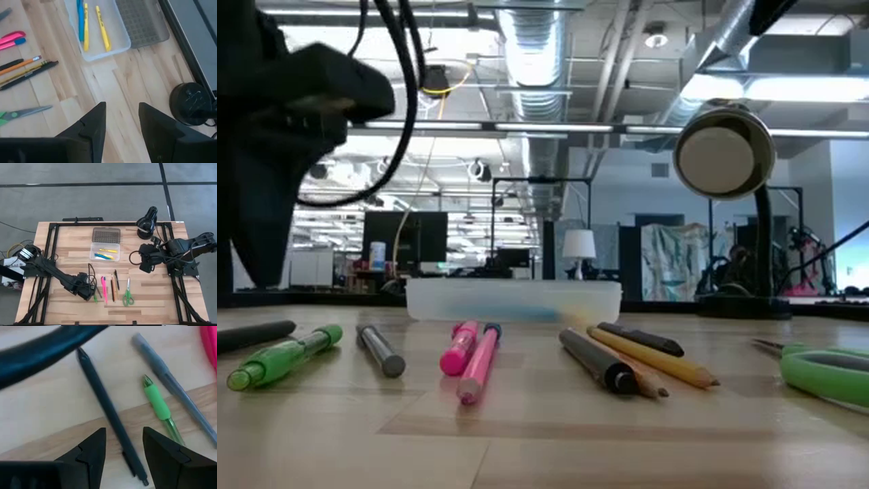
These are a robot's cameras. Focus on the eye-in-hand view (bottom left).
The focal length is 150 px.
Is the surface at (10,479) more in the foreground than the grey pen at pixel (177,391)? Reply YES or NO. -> YES.
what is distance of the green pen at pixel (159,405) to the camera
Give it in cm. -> 13.3 cm.
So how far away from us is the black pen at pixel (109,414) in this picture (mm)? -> 134 mm.
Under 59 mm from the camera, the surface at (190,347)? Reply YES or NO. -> NO.
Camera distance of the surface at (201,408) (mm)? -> 146 mm.
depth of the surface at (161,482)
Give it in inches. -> 3.0 in.
